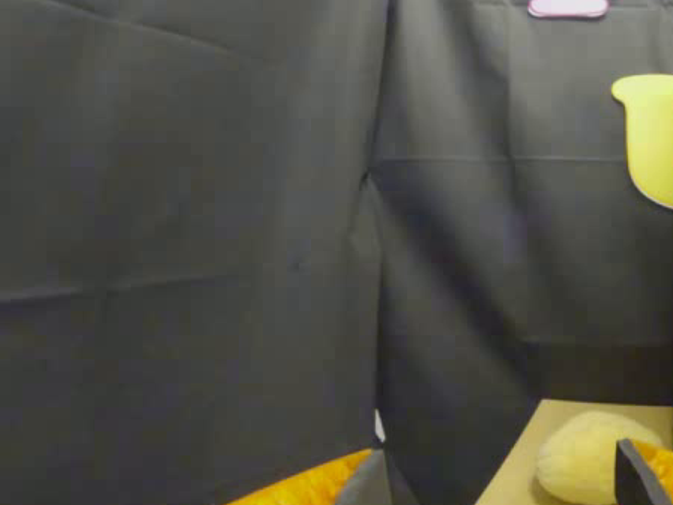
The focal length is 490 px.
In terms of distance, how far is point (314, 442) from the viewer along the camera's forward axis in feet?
2.79

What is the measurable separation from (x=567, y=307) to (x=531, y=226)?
0.640 ft

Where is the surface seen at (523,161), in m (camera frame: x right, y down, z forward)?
(0.349, -0.196, 0.840)

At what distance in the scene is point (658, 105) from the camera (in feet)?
2.24

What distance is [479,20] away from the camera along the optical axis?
889 mm

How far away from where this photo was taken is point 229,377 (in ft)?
2.41

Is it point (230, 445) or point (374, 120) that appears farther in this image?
point (374, 120)

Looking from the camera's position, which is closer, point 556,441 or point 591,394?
point 556,441

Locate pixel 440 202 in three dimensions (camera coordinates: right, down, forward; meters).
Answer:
(0.206, -0.113, 0.930)

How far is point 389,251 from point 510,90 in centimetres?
44.5

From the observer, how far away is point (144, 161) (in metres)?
0.63

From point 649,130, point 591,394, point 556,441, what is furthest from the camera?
point 591,394

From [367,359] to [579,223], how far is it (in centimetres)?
52.9

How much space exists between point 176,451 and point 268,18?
80.7 cm

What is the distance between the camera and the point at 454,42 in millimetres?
918

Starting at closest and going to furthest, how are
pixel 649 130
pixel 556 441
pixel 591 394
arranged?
1. pixel 556 441
2. pixel 649 130
3. pixel 591 394

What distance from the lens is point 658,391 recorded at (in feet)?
2.55

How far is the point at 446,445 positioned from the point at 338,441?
284 millimetres

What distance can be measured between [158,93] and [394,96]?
54.1cm

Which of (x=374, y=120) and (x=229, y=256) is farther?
(x=374, y=120)

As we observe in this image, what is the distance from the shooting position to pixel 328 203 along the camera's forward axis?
0.91 metres

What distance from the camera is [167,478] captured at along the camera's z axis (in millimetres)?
628

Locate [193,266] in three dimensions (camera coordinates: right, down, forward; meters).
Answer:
(-0.217, 0.027, 0.697)
